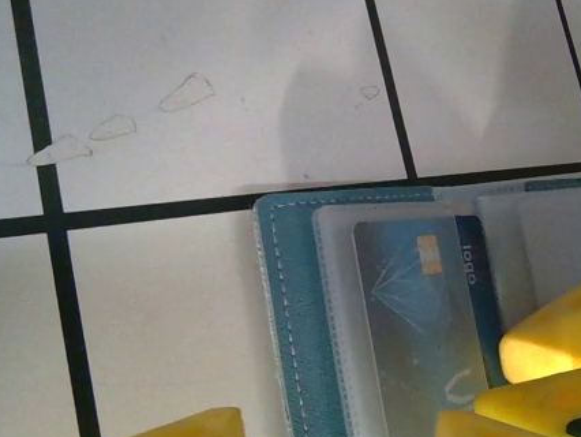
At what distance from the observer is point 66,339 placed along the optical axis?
11.5 cm

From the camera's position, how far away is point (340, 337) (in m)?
0.132

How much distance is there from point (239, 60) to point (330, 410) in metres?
0.093

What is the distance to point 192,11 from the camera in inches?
5.72

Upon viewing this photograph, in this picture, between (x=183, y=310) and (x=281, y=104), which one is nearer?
(x=183, y=310)

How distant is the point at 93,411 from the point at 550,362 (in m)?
0.118

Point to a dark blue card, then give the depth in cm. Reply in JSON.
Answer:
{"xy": [422, 346], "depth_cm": 14.0}

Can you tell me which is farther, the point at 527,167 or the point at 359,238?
the point at 527,167

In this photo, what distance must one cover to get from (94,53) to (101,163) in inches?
1.06

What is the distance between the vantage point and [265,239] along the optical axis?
0.131m

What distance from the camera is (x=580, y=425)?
97 millimetres

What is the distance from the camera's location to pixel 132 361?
119 mm

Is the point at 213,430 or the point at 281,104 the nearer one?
the point at 213,430

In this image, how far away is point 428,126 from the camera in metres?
0.172

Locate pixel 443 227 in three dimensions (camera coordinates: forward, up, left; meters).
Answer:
(0.151, -0.003, -0.044)

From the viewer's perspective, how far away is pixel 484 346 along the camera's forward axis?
0.150 meters

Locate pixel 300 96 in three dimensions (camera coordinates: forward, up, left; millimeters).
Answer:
(154, 34, -3)

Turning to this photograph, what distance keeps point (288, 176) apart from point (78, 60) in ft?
0.187
